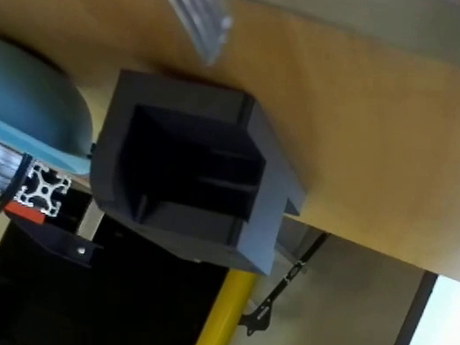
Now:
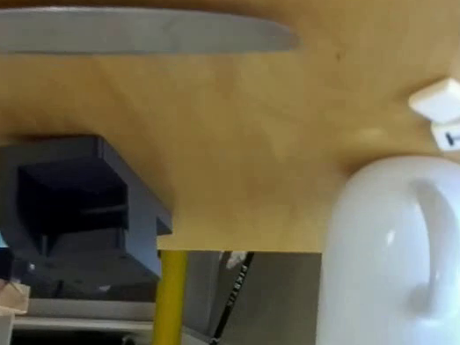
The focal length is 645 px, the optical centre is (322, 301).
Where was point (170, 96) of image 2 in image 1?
[367, 89]
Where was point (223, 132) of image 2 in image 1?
[418, 148]
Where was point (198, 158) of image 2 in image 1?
[367, 160]
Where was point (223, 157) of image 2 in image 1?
[402, 170]
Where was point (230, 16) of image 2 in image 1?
out of view
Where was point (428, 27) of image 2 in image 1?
out of view
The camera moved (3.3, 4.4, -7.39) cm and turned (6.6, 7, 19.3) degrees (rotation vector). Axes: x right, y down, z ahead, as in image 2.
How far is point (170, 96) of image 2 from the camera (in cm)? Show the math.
Match in image 1: (367, 89)
Lens distortion: small
Without the rotation = (367, 89) rotated by (-6.6, -7, -19.3) degrees = (231, 177)
Disparity in y = 177 - 96 = 81 px
Pixels from centre = 177 - 301 = -124 px
Depth = (focal length · move down - pixels from centre · move ahead) / disparity = (645 · 4.4 - (-124) · (-7.39)) / 81 = (2838 - 916.36) / 81 = 1921.64 / 81 = 23.7 cm
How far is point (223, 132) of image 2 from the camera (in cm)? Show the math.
Match in image 1: (418, 148)
Lens distortion: small
Without the rotation = (418, 148) rotated by (-6.6, -7, -19.3) degrees = (297, 215)
Disparity in y = 215 - 132 = 83 px
Pixels from centre = 215 - 301 = -86 px
Depth = (focal length · move down - pixels from centre · move ahead) / disparity = (645 · 4.4 - (-86) · (-7.39)) / 83 = (2838 - 635.54) / 83 = 2202.46 / 83 = 26.5 cm
